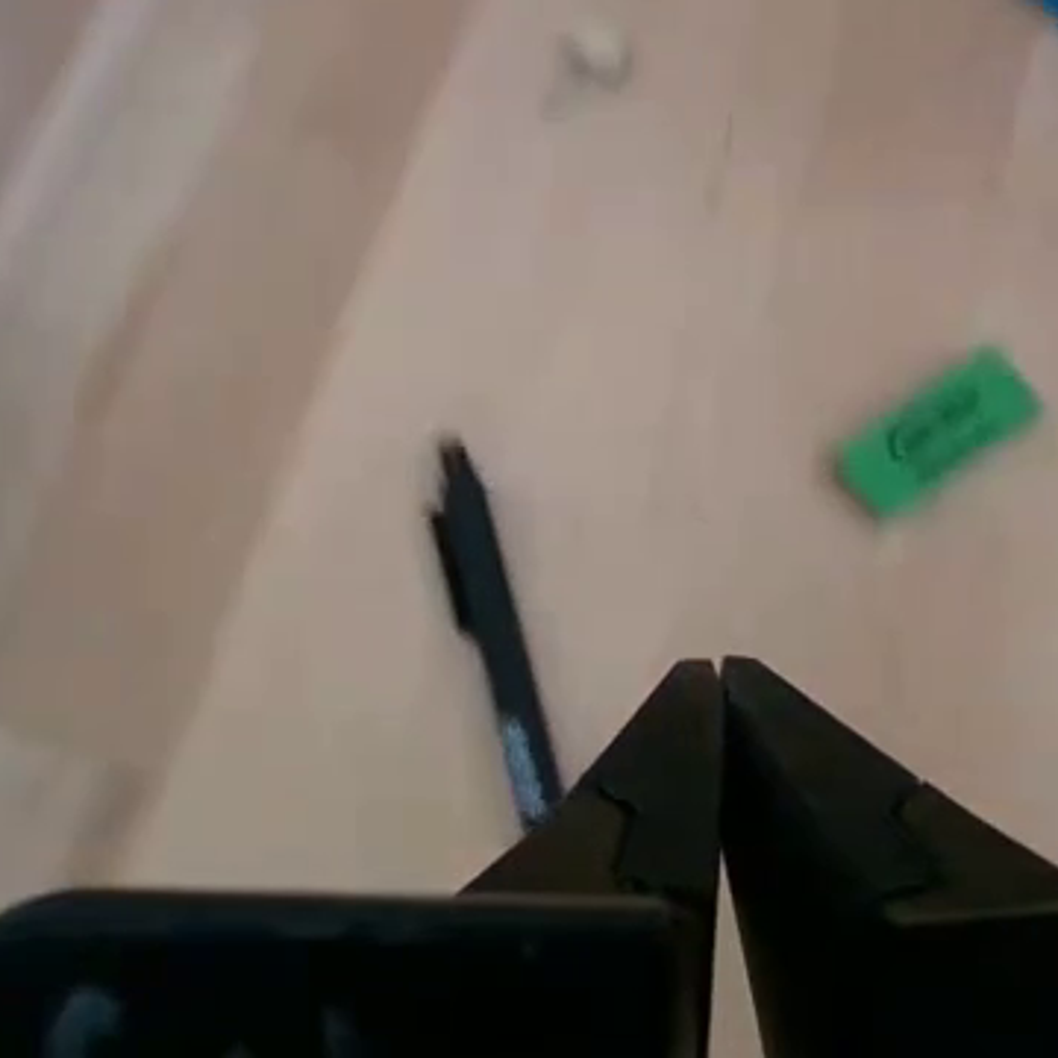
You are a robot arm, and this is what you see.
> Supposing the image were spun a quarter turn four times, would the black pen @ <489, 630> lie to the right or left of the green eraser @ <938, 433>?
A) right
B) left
B
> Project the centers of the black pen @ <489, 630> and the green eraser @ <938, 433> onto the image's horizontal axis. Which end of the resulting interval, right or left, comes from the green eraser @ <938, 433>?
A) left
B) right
B
